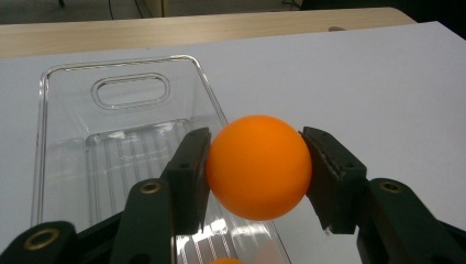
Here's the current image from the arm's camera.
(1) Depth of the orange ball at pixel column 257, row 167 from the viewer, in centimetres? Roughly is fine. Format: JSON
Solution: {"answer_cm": 7}
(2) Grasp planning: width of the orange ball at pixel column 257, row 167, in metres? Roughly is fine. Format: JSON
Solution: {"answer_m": 0.03}
